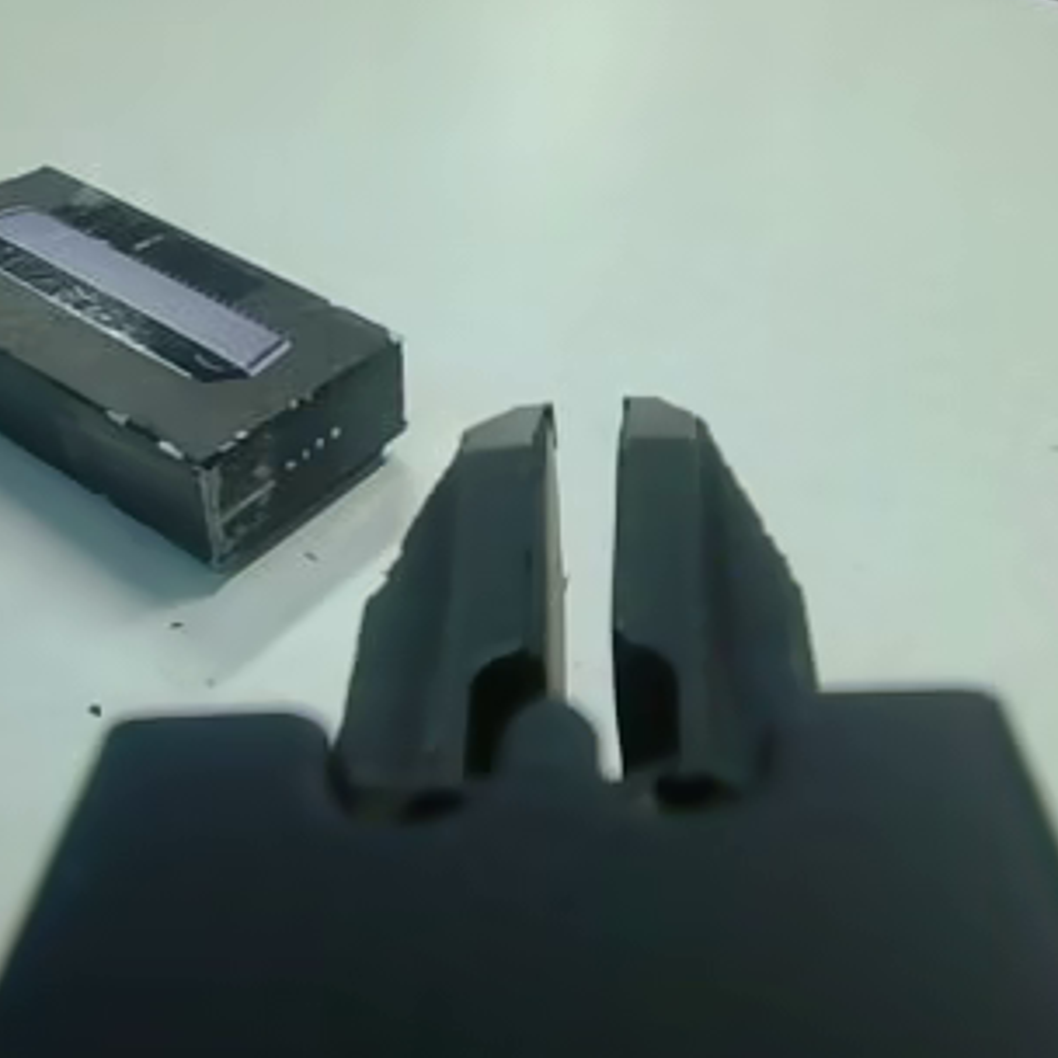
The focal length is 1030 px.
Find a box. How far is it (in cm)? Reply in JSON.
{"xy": [179, 377], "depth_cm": 20.0}
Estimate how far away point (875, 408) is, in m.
0.268
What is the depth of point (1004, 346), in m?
0.300
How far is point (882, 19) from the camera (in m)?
0.511
